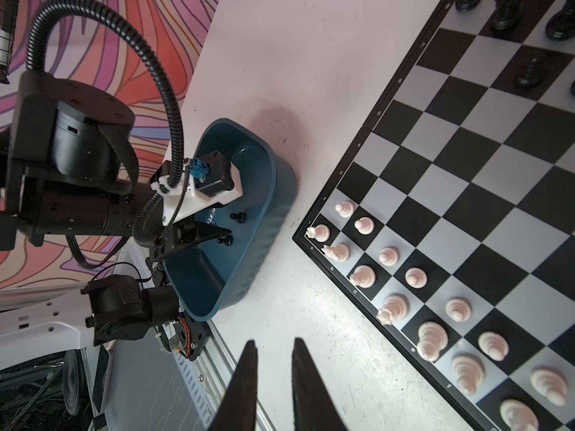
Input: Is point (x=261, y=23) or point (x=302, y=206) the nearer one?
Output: Point (x=302, y=206) is closest.
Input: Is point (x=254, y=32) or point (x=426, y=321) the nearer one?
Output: Point (x=426, y=321) is closest.
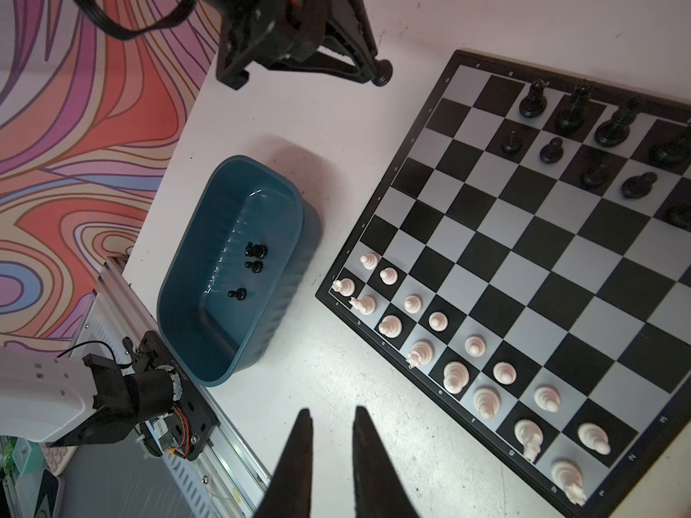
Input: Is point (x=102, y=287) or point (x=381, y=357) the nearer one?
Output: Point (x=381, y=357) is closest.
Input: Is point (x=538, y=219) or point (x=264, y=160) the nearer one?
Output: Point (x=538, y=219) is closest.
